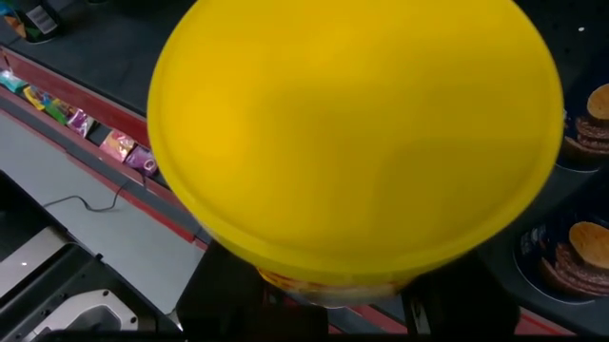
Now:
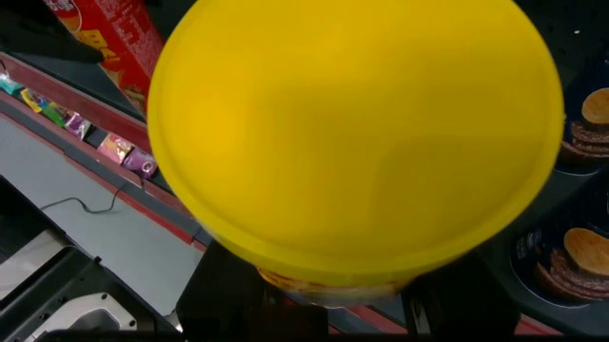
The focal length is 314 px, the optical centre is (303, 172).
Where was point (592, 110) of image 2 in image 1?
[597, 106]
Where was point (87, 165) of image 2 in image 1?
[88, 163]
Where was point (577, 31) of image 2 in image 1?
[581, 28]
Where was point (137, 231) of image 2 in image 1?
[139, 229]
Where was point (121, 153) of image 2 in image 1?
[123, 151]
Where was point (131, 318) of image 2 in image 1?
[133, 315]
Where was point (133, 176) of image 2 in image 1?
[135, 174]
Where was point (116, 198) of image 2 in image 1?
[118, 196]
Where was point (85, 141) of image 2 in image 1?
[87, 138]
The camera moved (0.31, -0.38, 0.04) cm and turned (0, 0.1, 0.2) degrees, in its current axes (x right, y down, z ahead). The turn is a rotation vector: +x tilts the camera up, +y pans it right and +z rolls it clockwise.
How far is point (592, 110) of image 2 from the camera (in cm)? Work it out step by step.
Same point in image 1: (597, 106)
Lens distortion: small
Corrected for the turn = (597, 106) rotated by (0, -0.1, -0.2) degrees = (596, 105)
Disparity in y = 105 - 110 = -5 px, too small to triangulate
Depth by eye ≈ 24.0 cm
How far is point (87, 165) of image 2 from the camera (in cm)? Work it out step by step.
Same point in image 1: (88, 163)
Lens distortion: small
Corrected for the turn = (88, 163) rotated by (0, -0.1, -0.2) degrees = (87, 164)
Disparity in y = 164 - 165 = -1 px, too small to triangulate
Depth by eye ≈ 145.2 cm
